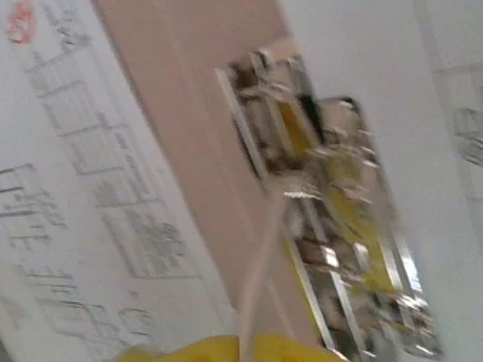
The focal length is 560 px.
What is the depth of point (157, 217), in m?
0.18
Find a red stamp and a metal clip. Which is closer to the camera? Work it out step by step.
Red stamp: at (20, 19), depth: about 18.1 cm
Metal clip: at (346, 245), depth: about 13.4 cm
Compare the depths: 13.4 < 18.1
Closer: metal clip
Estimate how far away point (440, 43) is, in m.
0.11
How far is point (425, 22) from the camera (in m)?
0.11
